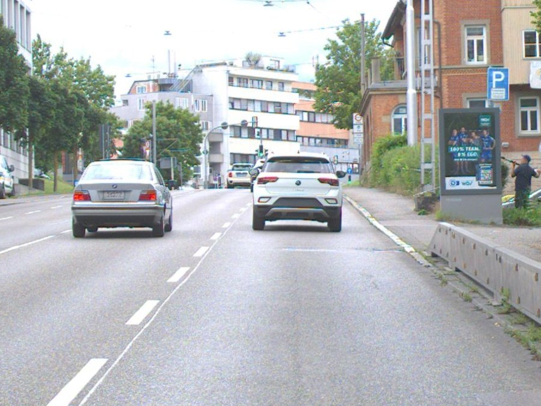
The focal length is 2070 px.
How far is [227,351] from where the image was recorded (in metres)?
15.8

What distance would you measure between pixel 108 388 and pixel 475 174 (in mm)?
33884

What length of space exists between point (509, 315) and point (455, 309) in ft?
3.59

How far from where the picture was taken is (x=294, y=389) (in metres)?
13.5

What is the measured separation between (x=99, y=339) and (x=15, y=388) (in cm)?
352

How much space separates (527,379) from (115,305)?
22.7 feet

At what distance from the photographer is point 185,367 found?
48.4ft

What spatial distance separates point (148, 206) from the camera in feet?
117

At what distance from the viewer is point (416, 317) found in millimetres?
19438

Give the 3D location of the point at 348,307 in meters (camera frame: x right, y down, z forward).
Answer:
(0.78, 1.03, 20.47)

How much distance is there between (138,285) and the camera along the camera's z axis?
23.4 m

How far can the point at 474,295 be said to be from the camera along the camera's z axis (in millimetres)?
22673

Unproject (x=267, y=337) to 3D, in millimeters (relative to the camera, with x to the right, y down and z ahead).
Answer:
(-23, 1098, 17011)

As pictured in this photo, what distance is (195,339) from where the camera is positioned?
55.0ft

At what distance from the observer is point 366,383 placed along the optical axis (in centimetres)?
1382

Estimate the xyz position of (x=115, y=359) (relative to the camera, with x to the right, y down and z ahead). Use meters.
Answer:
(-1.13, 1.12, 15.06)
